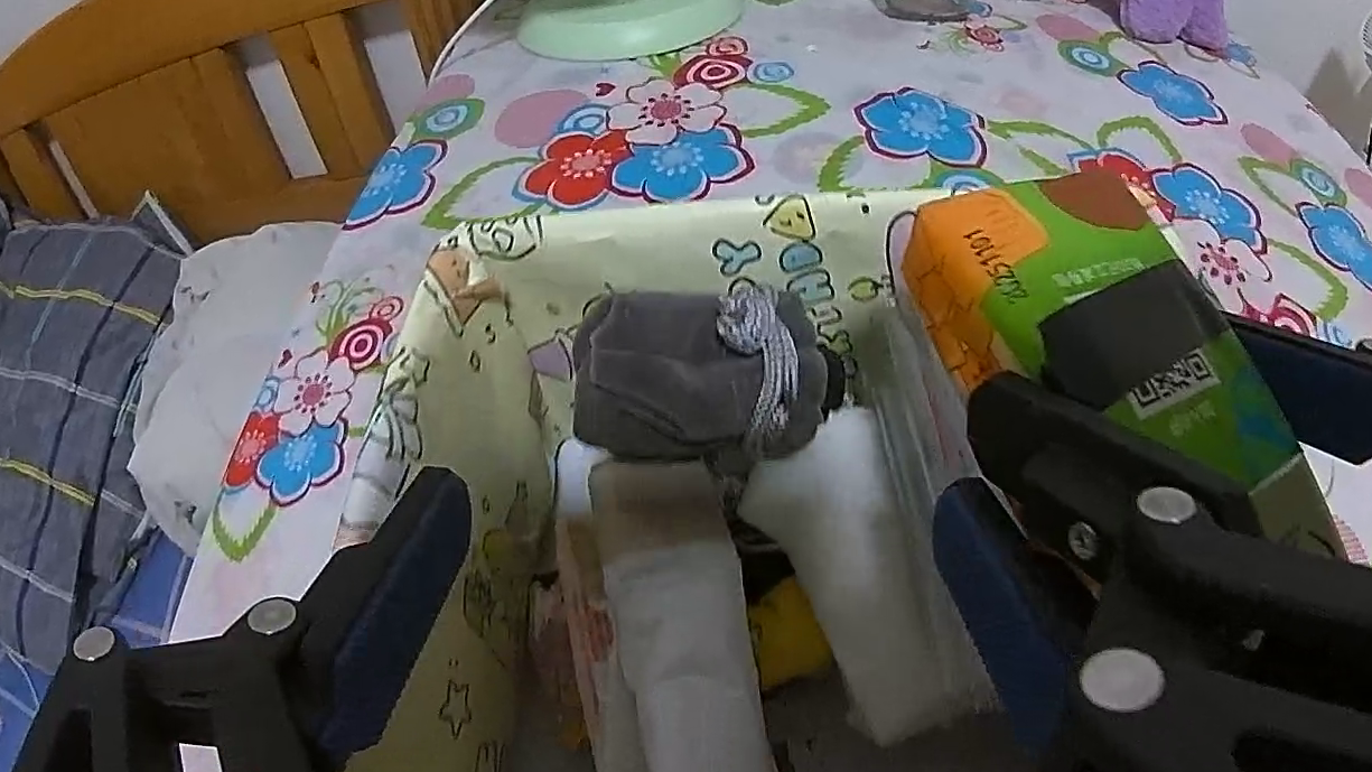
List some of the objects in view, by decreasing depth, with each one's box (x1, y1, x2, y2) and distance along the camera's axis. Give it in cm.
1. white cloth: [128, 222, 339, 555], 43.3 cm
2. white cloth: [738, 407, 992, 746], 15.8 cm

